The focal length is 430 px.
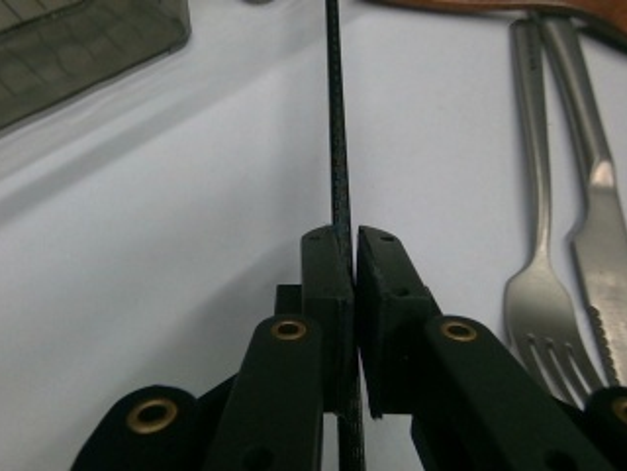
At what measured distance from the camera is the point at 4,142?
144 millimetres

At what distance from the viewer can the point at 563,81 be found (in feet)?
0.615

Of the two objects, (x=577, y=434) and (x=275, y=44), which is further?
(x=275, y=44)

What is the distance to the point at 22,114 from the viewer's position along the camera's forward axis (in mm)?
143

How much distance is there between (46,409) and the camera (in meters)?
0.110

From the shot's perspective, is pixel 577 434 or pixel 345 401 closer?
pixel 577 434

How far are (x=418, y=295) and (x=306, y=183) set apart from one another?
8.3 centimetres

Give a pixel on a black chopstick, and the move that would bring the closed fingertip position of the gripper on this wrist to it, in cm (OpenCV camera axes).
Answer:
(337, 148), offset (-0.1, -3.5, 1.8)

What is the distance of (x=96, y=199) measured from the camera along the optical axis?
0.139 meters

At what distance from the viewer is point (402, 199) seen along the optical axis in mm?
154

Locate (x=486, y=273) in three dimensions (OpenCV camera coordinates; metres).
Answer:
(0.059, 0.013, 0.145)

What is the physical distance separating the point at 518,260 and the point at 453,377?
103mm

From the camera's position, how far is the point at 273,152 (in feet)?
0.512

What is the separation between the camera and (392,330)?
0.254ft

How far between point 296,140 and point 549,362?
112mm

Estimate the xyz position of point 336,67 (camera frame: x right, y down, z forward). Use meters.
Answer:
(0.008, -0.062, 0.157)

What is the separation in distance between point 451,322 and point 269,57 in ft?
0.471

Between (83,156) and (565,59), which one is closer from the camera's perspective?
(83,156)
